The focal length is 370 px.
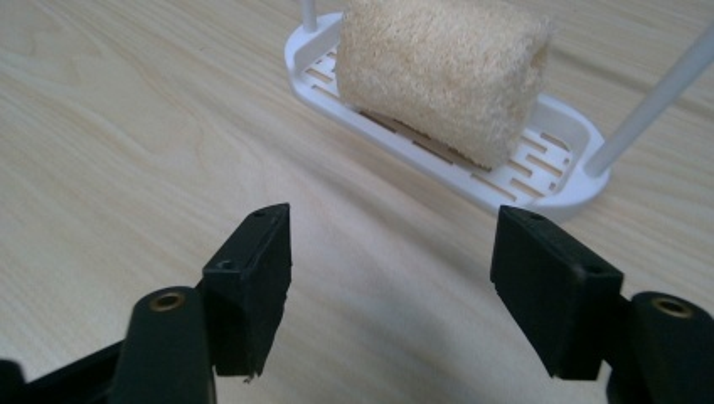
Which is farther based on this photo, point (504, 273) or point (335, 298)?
point (335, 298)

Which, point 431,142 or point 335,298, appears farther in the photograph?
point 431,142

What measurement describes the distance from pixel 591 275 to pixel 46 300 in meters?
0.175

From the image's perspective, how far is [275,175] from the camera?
16.7cm

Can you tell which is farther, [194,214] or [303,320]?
[194,214]

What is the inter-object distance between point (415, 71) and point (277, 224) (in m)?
0.084

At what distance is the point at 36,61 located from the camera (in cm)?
20.5

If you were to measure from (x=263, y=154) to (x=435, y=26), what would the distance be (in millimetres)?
93

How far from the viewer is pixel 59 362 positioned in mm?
125

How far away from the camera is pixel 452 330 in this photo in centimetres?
13.2

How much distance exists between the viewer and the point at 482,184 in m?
0.162

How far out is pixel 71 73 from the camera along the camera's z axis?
20.0 centimetres

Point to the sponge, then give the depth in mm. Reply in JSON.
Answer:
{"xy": [442, 71], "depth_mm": 132}

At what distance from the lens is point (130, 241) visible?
149mm

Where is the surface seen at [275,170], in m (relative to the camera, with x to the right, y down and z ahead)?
(-0.037, -0.014, 0.168)

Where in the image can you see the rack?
[556,180]

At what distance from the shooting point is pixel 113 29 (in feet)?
0.725

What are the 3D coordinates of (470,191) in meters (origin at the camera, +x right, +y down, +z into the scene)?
(0.050, -0.005, 0.160)

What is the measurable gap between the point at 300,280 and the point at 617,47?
233mm
